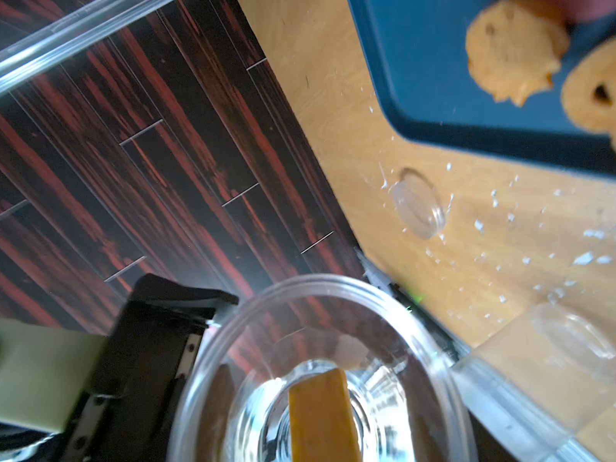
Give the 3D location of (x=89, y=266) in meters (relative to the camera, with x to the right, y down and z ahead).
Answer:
(-0.545, 0.081, 0.666)

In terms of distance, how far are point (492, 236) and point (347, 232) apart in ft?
1.912

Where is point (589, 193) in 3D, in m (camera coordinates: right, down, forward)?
(0.139, -0.017, 0.122)

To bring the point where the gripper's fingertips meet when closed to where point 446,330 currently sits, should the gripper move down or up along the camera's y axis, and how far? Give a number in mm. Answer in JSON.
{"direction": "down", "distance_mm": 108}

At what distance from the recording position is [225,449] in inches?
2.98

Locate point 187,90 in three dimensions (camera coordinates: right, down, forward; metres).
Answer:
(-0.281, -0.309, 0.614)

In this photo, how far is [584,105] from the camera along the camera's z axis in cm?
9.7

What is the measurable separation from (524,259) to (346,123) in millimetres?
250

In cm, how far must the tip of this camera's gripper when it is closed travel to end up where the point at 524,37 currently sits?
14.5

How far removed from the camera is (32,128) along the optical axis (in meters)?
0.577

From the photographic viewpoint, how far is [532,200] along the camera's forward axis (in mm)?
153

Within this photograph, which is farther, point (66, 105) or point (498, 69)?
point (66, 105)

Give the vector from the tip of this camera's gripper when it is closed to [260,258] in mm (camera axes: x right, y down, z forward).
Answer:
(-138, 22, 655)

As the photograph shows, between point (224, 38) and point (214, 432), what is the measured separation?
72.6 cm

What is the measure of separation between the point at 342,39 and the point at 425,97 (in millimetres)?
117

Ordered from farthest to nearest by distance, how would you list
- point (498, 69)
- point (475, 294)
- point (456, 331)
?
1. point (456, 331)
2. point (475, 294)
3. point (498, 69)

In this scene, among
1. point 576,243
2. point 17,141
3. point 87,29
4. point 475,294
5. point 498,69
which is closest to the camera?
point 498,69

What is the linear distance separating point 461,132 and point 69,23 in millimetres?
741

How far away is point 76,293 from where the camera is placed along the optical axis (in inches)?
26.58

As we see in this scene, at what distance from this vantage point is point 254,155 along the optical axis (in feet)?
2.225

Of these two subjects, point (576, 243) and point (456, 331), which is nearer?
point (576, 243)

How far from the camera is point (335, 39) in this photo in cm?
26.0

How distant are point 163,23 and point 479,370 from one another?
78.3cm

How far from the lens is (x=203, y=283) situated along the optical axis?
2.414 feet

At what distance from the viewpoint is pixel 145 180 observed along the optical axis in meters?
0.644

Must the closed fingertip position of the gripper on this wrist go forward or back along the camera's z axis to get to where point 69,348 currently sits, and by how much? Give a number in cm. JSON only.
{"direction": "forward", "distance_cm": 5.3}

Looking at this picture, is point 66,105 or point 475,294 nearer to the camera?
point 475,294
